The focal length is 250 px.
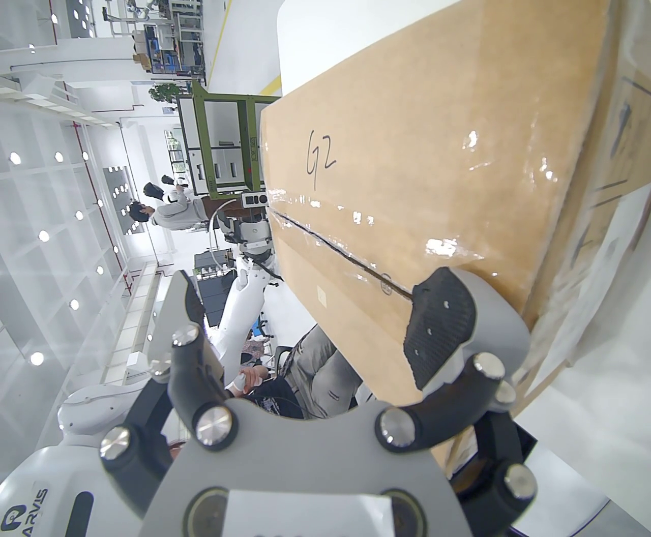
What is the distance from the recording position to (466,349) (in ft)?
0.227

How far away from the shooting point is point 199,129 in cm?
148.1

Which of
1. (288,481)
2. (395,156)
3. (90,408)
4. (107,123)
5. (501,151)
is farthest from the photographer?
(107,123)

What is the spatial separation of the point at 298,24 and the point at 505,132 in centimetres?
59.8

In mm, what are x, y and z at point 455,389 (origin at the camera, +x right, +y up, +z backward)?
(38, -35, -64)

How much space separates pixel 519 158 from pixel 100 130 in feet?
25.332

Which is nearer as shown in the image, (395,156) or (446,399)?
(446,399)

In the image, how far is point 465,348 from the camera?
69 mm

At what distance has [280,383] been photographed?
1.063 meters

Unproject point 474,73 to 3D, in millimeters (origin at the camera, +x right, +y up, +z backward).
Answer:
(53, 62, -75)

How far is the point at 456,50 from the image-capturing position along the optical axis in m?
0.078

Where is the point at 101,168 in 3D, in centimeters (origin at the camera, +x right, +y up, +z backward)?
(-499.5, 215.9, -540.1)

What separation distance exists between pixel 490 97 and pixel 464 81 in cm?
1.2

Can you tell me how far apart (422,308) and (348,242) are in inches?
3.92

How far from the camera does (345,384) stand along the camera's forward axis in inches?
37.70

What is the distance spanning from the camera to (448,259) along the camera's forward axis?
101 mm

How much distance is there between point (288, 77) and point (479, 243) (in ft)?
2.039

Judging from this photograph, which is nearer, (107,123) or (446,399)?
(446,399)

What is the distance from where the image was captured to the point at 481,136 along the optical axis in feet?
0.256

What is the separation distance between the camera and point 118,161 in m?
5.491

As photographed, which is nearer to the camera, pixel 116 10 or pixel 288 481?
pixel 288 481

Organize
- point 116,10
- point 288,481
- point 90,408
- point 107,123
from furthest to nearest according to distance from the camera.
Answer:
point 107,123 → point 116,10 → point 90,408 → point 288,481

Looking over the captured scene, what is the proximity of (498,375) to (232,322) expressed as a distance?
0.576 metres
